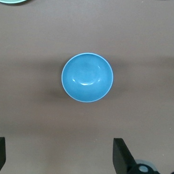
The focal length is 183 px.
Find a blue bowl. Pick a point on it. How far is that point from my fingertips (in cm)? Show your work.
Where the fingertips would meet: pixel (60, 141), depth ≈ 16.4 cm
Blue bowl: pixel (87, 77), depth ≈ 52.6 cm
Ahead = object depth - fingertip depth = 52.6 - 16.4 = 36.2 cm
Right of the fingertips ≈ 5.5 cm
Down from the fingertips ≈ -4.8 cm
Distance = √(ahead² + right² + down²) = √(36.2² + 5.5² + (-4.8)²) = 36.9 cm
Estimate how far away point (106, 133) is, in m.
0.578
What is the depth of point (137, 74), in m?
0.529
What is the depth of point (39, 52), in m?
0.514
